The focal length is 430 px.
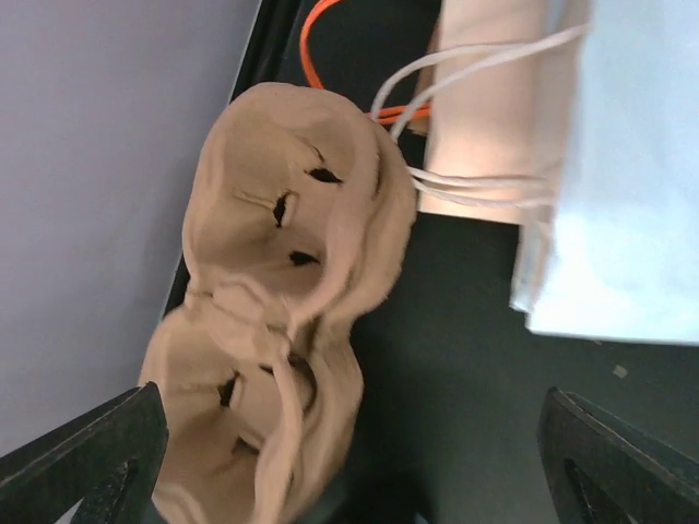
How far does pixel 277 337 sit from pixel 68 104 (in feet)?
0.667

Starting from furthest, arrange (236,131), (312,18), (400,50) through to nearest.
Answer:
(400,50) → (312,18) → (236,131)

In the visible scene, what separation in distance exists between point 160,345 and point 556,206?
211mm

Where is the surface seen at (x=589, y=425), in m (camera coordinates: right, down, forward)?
(0.042, 0.028, 0.075)

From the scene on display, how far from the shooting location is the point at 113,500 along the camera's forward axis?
0.079 m

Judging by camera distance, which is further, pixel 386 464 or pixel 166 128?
pixel 166 128

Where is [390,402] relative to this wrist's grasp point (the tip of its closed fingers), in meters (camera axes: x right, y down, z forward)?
(0.026, 0.059, 0.189)

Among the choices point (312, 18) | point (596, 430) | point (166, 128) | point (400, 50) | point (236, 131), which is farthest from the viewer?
point (166, 128)

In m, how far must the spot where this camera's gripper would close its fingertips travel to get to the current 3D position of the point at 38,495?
0.057

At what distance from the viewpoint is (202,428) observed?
0.243 m

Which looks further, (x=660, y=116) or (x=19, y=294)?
(x=19, y=294)

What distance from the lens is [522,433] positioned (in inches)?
10.14

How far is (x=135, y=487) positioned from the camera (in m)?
0.083

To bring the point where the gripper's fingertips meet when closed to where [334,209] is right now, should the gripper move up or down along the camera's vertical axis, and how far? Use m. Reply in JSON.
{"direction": "up", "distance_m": 0.060}

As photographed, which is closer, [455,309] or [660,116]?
[660,116]

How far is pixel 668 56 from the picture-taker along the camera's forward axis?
19.4 centimetres

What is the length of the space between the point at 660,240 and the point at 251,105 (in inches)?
8.22

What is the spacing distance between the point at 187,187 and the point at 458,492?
320 mm

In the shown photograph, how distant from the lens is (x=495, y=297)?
0.265 metres

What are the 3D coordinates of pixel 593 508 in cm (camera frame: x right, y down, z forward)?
(4.5, 4.5, 7.8)

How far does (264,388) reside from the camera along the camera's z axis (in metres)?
0.240

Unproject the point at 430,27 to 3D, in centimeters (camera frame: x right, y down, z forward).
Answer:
(5.4, -15.8, 28.4)

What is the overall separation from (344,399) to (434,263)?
0.108 metres

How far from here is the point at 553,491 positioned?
0.088 metres

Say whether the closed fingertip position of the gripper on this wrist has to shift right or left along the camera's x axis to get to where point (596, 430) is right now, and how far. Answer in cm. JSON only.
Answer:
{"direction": "right", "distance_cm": 4.2}

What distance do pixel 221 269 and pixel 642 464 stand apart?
0.202 meters

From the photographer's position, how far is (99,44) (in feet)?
0.876
